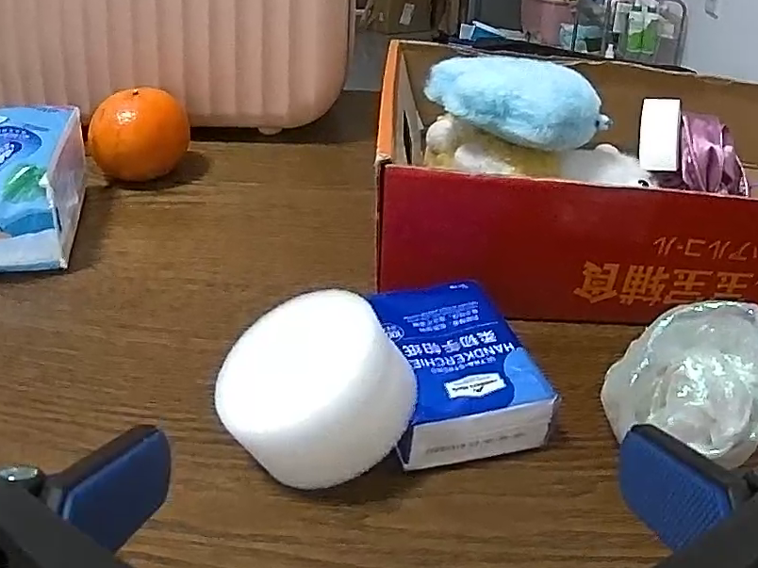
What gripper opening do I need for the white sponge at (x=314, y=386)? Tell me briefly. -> 5.6 cm or so.
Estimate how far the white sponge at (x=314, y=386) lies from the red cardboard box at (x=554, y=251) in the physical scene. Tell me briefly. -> Roughly 13.0 cm in a straight line.
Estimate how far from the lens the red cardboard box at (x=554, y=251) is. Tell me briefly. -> 29.0 cm or so.
